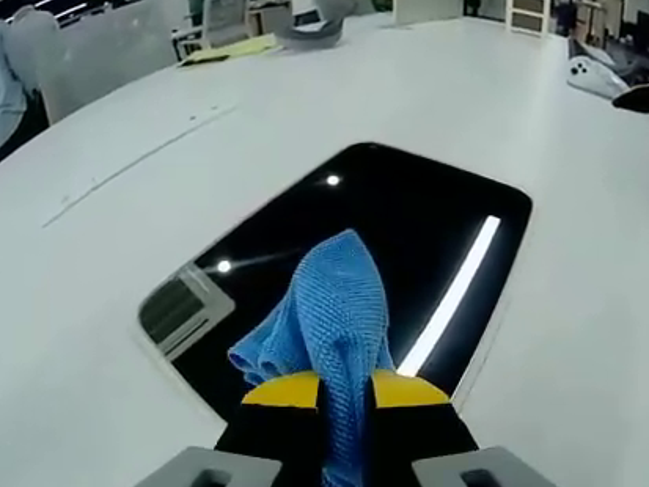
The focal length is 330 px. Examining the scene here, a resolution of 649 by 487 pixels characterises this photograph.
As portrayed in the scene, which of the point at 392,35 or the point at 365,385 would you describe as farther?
the point at 392,35

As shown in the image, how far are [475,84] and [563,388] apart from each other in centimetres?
44.0

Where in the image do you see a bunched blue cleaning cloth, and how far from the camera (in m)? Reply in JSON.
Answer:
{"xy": [330, 313], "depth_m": 0.121}

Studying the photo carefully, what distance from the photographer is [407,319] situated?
0.499 feet

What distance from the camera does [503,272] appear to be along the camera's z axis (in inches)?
6.46

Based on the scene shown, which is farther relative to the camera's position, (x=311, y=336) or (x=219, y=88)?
(x=219, y=88)

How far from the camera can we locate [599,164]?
0.24 m

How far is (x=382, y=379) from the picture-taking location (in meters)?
0.10

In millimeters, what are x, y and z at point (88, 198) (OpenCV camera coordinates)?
(-251, -44, 285)

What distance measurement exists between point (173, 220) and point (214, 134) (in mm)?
154

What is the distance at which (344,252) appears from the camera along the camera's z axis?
0.15 metres

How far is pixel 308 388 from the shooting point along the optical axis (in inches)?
3.63

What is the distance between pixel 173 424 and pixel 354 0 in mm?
1755

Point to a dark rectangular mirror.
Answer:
(428, 227)

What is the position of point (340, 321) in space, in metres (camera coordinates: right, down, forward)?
(0.006, 0.028, 0.117)

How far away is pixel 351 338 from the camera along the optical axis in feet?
0.36

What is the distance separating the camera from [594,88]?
398 millimetres

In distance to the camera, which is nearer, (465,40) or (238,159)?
(238,159)

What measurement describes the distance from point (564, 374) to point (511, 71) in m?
0.56

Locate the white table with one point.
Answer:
(51, 329)
